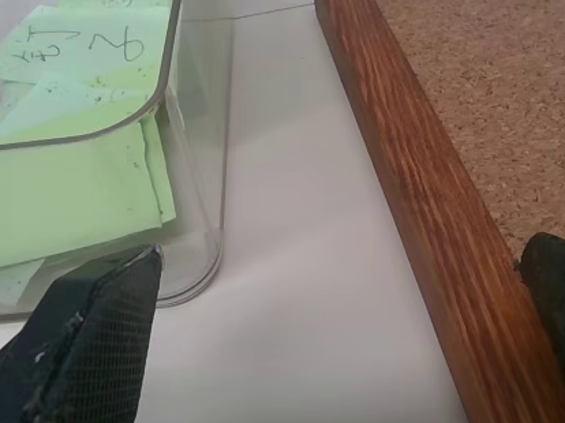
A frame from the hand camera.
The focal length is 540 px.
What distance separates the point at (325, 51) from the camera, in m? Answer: Depth: 0.196 metres.
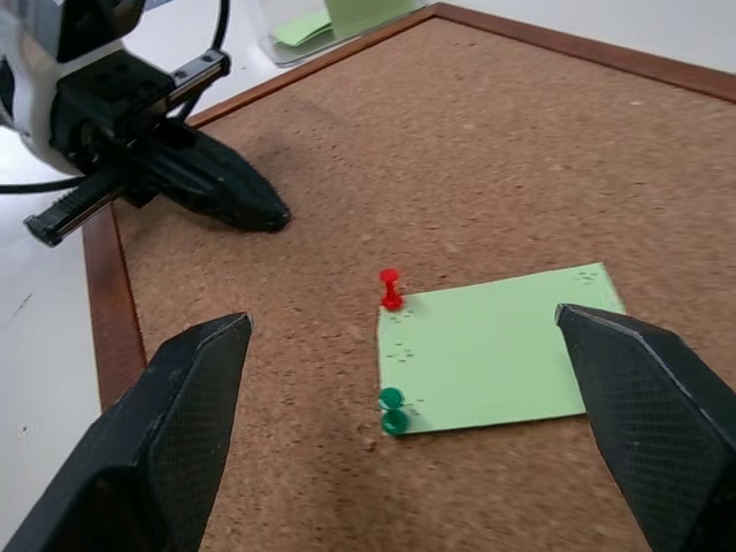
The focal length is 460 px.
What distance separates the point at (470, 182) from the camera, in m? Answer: Depth: 0.193 metres.
